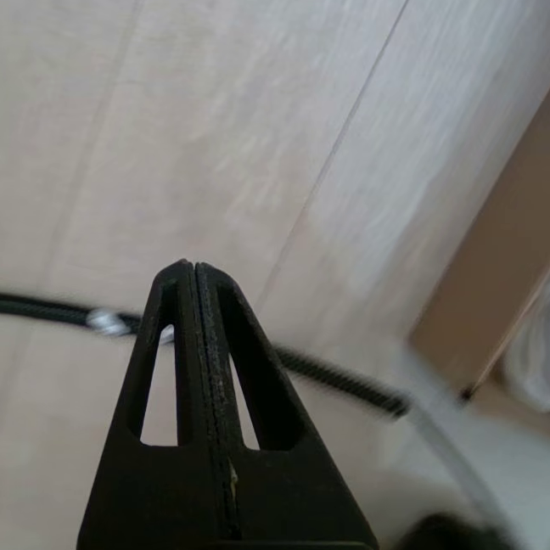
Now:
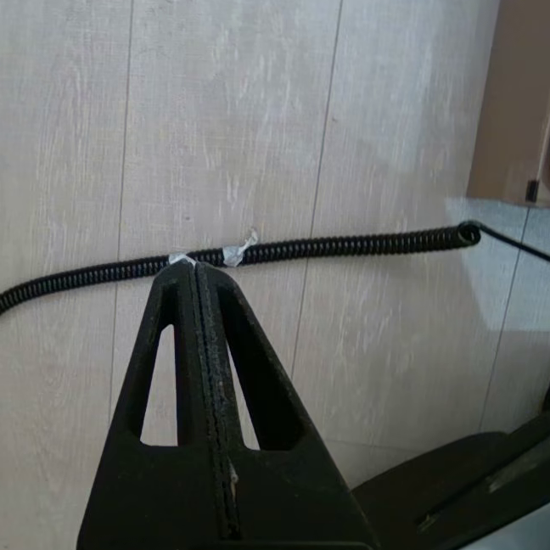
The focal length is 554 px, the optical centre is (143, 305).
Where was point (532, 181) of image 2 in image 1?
[473, 384]
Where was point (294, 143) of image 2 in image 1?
[259, 236]
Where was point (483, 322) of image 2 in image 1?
[378, 458]
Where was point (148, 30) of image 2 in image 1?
[141, 59]
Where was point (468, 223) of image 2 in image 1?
[399, 399]
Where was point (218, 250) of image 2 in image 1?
hidden
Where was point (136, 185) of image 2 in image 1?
[80, 223]
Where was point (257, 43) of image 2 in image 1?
[255, 118]
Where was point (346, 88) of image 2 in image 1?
[329, 198]
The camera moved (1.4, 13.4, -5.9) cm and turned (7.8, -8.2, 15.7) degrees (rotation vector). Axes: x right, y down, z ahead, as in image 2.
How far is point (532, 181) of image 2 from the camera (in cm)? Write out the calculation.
Same point in image 1: (473, 384)
Lens distortion: too large to triangulate
Depth by eye ≈ 44.6 cm
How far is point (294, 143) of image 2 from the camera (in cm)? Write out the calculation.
Same point in image 1: (259, 236)
Lens distortion: small
Corrected for the turn = (259, 236) rotated by (-7.8, 8.2, -15.7) degrees = (328, 269)
Shift in y = 269 - 143 = 126 px
Pixels from centre = 269 - 305 = -36 px
Depth = (focal length * move down - pixels from centre * move ahead) / shift = (554 * 13.4 - (-36) * (-5.9)) / 126 = (7423.6 - 212.4) / 126 = 7211.2 / 126 = 57.2 cm
